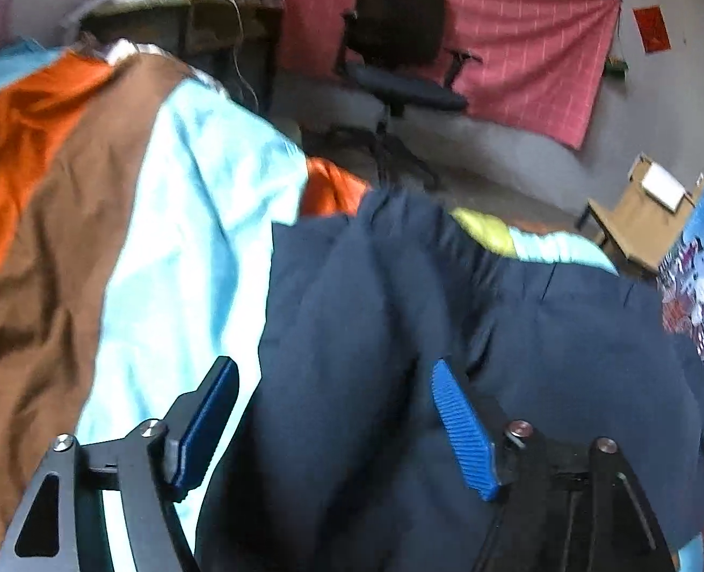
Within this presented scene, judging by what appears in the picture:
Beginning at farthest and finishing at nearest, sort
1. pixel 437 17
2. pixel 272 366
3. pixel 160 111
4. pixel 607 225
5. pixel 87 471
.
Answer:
1. pixel 437 17
2. pixel 607 225
3. pixel 160 111
4. pixel 272 366
5. pixel 87 471

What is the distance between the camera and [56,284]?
0.233m

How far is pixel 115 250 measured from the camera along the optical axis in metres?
0.268

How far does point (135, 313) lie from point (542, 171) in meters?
2.224

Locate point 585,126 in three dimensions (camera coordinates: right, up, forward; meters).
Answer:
(1.413, 0.928, 1.430)

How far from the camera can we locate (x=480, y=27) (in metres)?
1.198

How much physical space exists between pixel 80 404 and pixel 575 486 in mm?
303

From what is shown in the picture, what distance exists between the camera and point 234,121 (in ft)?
1.232

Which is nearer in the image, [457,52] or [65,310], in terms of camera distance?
[65,310]

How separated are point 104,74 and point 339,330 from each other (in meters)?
0.610

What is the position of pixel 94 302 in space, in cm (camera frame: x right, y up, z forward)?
(-24.2, -1.8, 24.2)

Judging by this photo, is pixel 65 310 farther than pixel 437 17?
No

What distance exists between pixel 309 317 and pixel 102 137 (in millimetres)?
397

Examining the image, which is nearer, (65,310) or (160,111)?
(65,310)

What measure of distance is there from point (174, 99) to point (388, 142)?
1.245 meters

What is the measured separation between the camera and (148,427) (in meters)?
0.067

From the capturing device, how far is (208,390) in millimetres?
86

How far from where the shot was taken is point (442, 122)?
5.410ft

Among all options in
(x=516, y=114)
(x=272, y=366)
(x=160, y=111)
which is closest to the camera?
(x=272, y=366)

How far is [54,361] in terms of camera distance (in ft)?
0.627

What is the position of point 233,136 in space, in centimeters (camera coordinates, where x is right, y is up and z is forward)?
(-14.4, 18.4, 35.8)

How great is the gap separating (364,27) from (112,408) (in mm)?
1547

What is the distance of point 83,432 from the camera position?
0.559 ft
